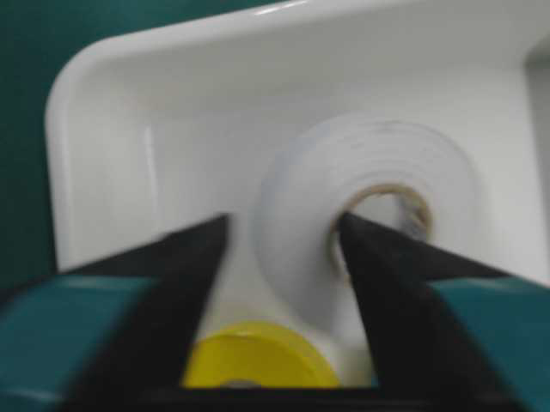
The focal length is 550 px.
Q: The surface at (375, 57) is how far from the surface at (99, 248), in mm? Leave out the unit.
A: 133
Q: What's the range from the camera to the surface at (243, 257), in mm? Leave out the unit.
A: 233
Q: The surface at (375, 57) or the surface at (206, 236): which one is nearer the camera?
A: surface at (206, 236)
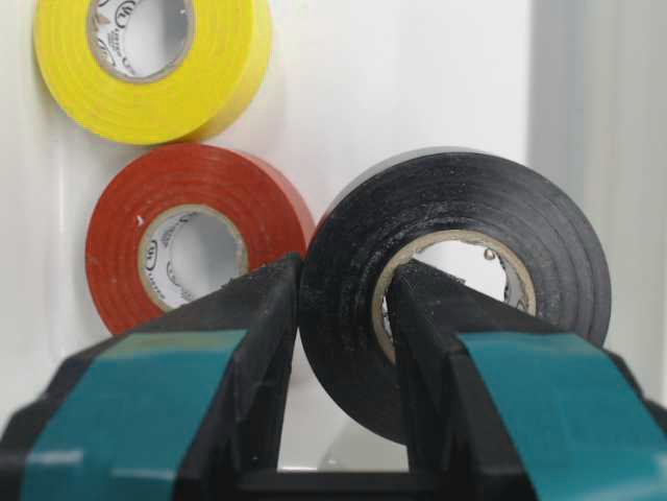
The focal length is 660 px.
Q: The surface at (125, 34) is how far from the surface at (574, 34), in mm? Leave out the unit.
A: 144
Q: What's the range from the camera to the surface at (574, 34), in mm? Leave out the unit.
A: 202
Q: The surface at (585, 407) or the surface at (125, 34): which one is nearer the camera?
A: surface at (585, 407)
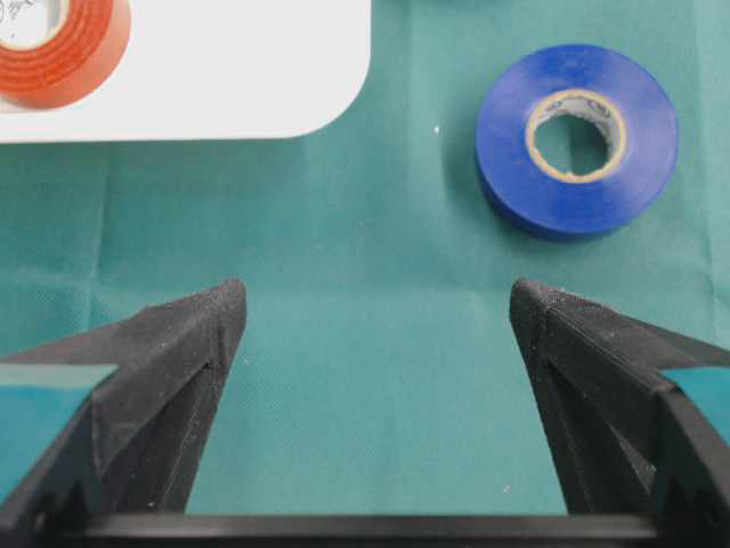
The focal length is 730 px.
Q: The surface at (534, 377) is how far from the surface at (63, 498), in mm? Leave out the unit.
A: 92
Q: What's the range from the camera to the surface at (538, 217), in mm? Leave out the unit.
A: 267
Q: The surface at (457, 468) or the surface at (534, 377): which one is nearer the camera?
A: surface at (534, 377)
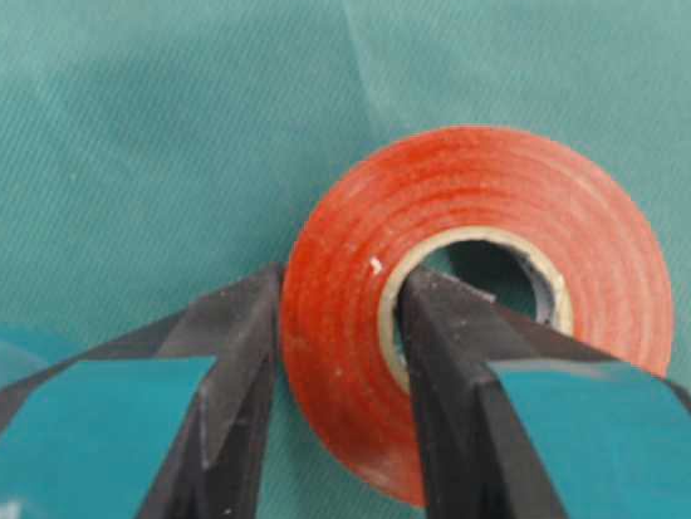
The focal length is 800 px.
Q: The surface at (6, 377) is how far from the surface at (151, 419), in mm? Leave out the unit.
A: 74
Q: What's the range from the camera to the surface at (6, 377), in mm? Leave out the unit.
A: 149
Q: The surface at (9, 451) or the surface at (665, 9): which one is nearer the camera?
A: surface at (9, 451)
